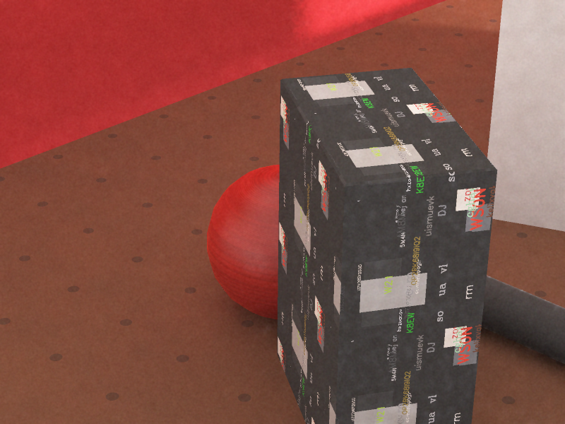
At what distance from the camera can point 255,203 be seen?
640 mm

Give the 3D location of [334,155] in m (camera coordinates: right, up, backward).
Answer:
(0.020, 0.022, -0.513)

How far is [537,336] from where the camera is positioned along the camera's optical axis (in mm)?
639

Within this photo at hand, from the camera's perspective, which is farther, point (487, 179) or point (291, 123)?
point (291, 123)

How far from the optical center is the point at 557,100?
0.724 meters

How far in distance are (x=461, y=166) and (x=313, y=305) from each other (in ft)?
0.321

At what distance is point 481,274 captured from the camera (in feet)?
1.729

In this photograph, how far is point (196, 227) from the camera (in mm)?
758

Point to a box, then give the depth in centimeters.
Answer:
(380,250), 51.0 centimeters

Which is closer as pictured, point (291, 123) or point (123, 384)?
point (291, 123)

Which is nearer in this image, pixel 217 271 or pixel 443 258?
pixel 443 258

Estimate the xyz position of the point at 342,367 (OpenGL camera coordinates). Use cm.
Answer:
(2.4, -6.2, -53.3)

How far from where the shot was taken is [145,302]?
2.261ft

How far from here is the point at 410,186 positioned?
1.637 feet

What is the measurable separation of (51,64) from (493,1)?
1.280ft

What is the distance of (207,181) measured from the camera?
80.7 cm

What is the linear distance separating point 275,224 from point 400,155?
13.2 centimetres

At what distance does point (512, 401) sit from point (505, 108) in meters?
0.188
